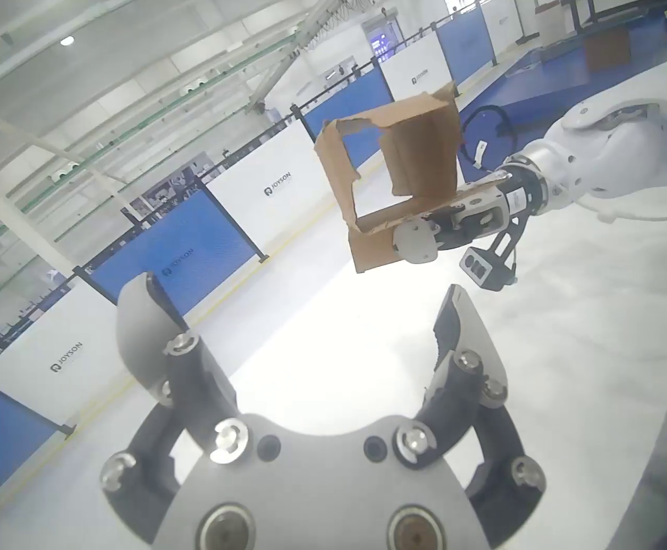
Question: Work out which of the spot at pixel <414, 405> and the spot at pixel <133, 136> is closer to the camera.
Answer: spot at pixel <414, 405>

Question: I want to know how far the spot at pixel <347, 93> is from the camera. In m, please. No need to be exact. Digits only.
Answer: 3.3

Question: At what distance from the camera does the spot at pixel <586, 96> appear (m)? No need to be exact. Digits only.
Answer: 0.4

